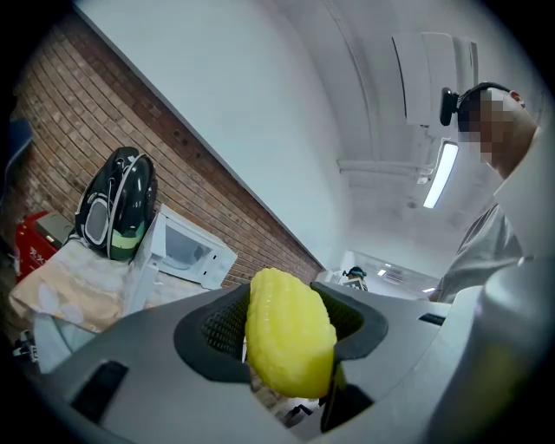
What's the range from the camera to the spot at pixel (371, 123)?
4.2 feet
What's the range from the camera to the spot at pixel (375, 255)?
8.0 feet
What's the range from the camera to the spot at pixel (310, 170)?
4.4 feet
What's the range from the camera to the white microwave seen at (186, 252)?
2.2 feet
